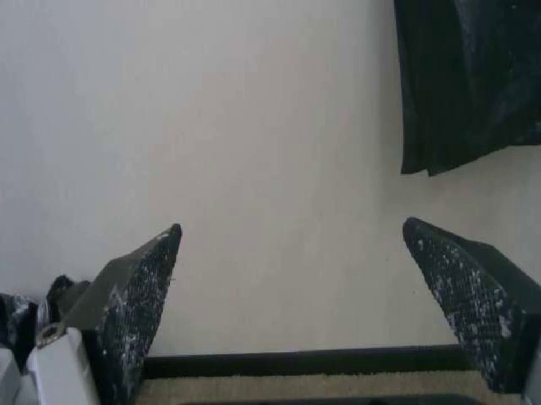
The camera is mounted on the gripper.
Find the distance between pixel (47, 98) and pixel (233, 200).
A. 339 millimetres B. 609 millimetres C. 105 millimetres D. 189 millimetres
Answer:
A. 339 millimetres
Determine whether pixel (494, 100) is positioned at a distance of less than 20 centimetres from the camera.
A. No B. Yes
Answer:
A. No
